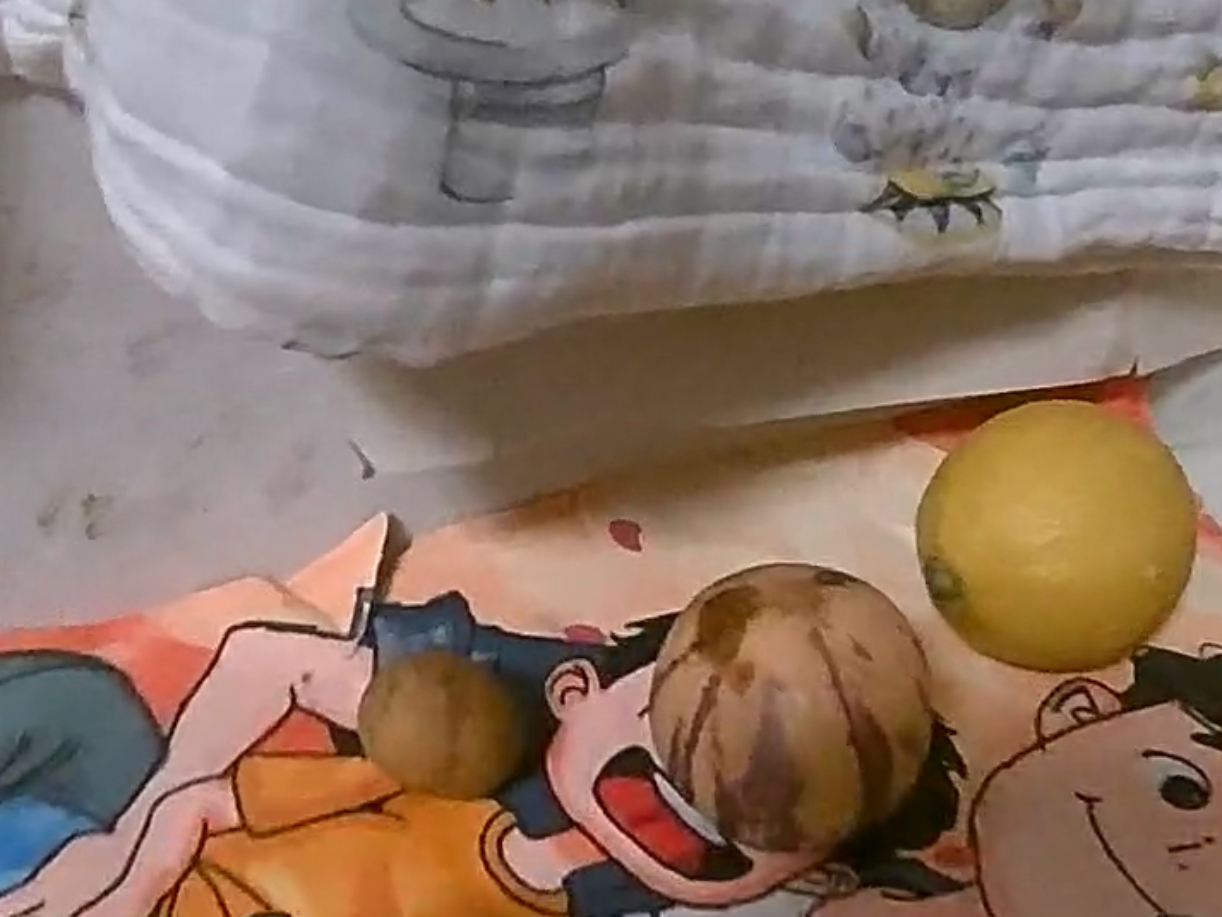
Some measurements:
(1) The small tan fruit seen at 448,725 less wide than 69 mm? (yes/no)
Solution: Yes.
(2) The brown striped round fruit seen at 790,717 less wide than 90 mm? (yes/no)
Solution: Yes.
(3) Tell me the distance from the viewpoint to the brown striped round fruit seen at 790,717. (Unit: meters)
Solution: About 0.203 m.
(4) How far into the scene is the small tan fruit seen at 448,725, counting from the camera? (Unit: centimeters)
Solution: Roughly 21.8 cm.
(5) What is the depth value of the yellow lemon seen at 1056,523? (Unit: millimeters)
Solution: 241 mm, roughly.
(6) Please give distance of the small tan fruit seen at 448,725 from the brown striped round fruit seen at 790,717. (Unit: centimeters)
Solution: Looks like 6.1 cm.
